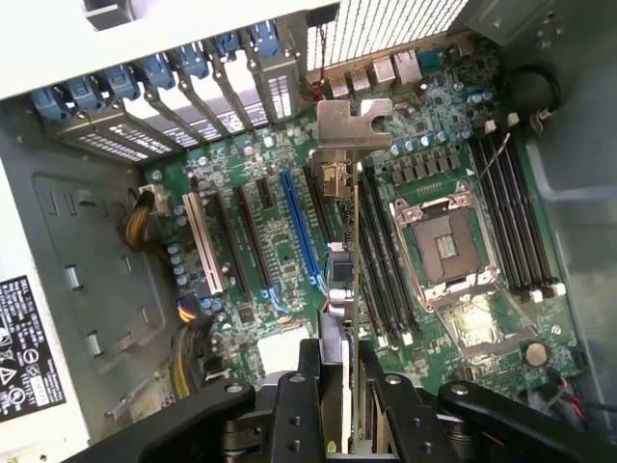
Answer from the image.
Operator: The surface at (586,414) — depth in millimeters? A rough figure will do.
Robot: 337 mm
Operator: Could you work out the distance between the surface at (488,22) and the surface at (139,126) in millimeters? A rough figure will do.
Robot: 245 mm
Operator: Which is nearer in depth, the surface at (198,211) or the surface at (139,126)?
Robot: The surface at (139,126)
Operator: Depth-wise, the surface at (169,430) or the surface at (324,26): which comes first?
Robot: The surface at (169,430)
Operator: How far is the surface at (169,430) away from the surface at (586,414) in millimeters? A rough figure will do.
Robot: 397 mm
